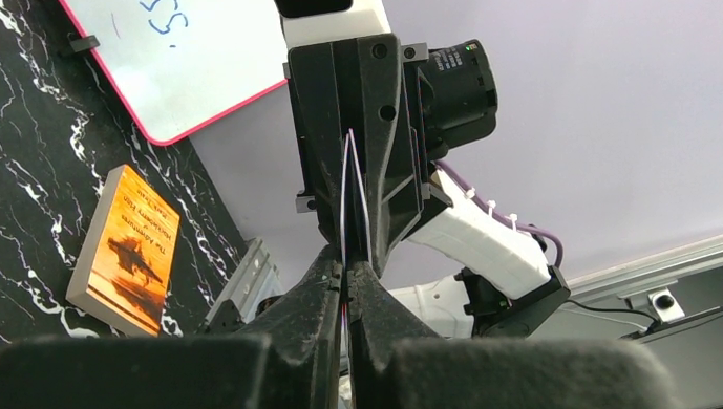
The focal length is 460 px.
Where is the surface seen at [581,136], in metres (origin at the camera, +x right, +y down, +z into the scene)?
(0.357, -0.110, 0.739)

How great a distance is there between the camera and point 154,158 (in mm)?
619

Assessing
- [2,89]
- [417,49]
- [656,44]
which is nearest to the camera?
[417,49]

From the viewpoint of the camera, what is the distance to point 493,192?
779 mm

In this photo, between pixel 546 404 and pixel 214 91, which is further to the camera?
pixel 214 91

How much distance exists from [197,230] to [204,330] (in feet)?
0.51

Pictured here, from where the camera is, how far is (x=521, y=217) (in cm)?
79.8

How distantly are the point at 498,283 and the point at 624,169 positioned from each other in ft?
1.40

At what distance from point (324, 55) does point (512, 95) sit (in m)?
0.56

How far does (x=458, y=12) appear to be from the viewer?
0.67 meters

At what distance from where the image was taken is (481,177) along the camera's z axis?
0.77 m

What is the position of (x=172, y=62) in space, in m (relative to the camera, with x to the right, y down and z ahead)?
(-0.244, -0.184, 0.576)

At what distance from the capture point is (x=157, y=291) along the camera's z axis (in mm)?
502

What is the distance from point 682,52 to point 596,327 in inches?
18.04

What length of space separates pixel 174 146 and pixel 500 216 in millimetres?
486

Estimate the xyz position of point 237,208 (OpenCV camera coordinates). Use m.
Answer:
(-0.221, 0.007, 0.806)

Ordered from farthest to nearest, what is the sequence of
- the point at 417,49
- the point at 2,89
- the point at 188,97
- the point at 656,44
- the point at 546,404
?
1. the point at 656,44
2. the point at 188,97
3. the point at 2,89
4. the point at 417,49
5. the point at 546,404

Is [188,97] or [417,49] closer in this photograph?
[417,49]

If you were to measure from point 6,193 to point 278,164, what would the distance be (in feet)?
1.40

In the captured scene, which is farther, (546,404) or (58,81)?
(58,81)

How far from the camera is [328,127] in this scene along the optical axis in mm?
221

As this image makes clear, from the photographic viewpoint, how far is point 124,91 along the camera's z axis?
0.55m

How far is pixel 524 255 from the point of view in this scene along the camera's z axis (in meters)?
0.47
